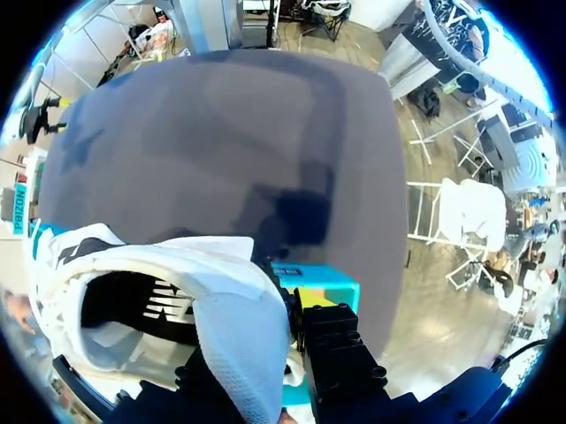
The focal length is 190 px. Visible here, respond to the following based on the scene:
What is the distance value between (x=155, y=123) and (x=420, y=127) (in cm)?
213.5

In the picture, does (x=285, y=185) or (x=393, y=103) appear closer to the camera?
(x=285, y=185)

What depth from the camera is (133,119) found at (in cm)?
37.8

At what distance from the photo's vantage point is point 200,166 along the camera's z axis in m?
0.39

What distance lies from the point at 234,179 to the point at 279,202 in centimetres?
11.1

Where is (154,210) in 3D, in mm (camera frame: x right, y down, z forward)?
(-305, -14, 374)

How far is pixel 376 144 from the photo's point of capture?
0.43m

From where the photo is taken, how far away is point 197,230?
38.2 cm

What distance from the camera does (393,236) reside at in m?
0.42

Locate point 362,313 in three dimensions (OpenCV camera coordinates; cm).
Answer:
(20.7, 24.9, 40.3)

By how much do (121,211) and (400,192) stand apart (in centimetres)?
75.5

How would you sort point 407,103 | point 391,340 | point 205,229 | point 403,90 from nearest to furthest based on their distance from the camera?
point 205,229 < point 403,90 < point 391,340 < point 407,103

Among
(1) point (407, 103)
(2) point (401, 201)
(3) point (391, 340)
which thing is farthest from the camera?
(1) point (407, 103)

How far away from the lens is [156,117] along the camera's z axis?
0.39m

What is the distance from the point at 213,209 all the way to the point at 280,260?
182 mm

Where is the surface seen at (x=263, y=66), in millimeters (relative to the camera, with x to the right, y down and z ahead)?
(-55, -443, 421)

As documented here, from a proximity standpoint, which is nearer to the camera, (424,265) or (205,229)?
(205,229)

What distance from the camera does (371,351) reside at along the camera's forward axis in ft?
1.30

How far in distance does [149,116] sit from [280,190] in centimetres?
45.0

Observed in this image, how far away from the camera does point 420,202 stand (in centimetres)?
128.5

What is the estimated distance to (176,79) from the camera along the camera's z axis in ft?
1.30

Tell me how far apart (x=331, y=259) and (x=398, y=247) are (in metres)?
0.20

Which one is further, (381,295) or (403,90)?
(403,90)
